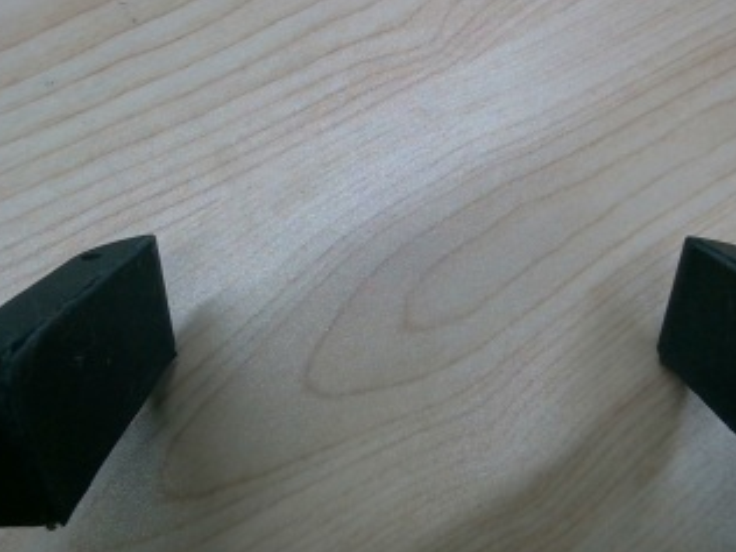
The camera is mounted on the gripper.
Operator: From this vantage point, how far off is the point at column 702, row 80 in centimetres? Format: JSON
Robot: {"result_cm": 11.7}
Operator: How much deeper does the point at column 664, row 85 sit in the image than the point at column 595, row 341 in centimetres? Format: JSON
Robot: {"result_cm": 2.2}
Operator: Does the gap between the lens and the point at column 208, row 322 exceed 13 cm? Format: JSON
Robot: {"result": false}
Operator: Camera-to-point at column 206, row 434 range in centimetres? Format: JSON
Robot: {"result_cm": 9.0}
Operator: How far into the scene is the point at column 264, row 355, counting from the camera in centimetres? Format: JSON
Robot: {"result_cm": 9.5}
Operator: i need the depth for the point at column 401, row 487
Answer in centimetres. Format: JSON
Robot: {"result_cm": 8.6}
